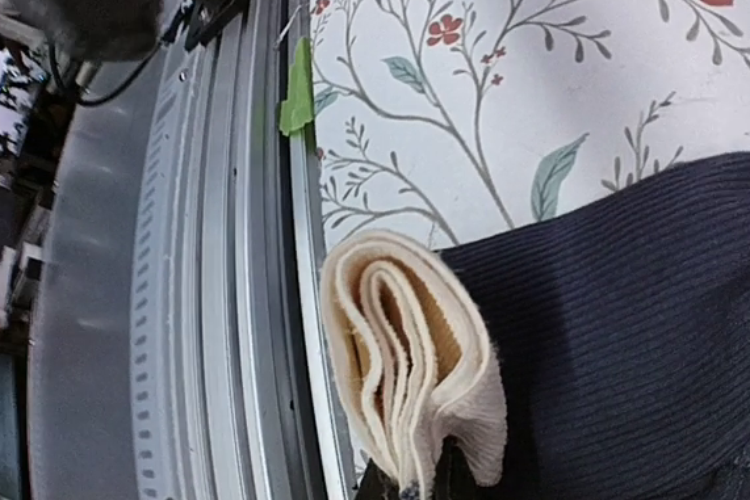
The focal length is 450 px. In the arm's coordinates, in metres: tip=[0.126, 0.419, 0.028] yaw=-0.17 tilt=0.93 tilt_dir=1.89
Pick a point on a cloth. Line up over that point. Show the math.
Cloth: at (415, 365)
Where the gripper would land: (460, 454)
Gap right in the image: about 0.011 m, after correcting for the viewing angle (in raw pixels, the point is left of the landing spot)
Gap up in the image: about 0.022 m
Image right, in the arm's axes = (cos(yaw), sin(yaw)) = (cos(-0.17), sin(-0.17)) = (0.986, -0.169)
Image up, in the arm's axes = (-sin(yaw), cos(yaw)) = (0.169, 0.986)
Move = gap right * image right + gap up * image up = 0.011 * (0.986, -0.169) + 0.022 * (0.169, 0.986) = (0.015, 0.020) m
Target = tip + move = (0.126, 0.419) + (0.015, 0.020) = (0.141, 0.439) m
Distance to move = sqrt(0.015^2 + 0.020^2) = 0.025 m
Lined up to begin with (within 0.02 m)? 0.025 >= 0.02, so no
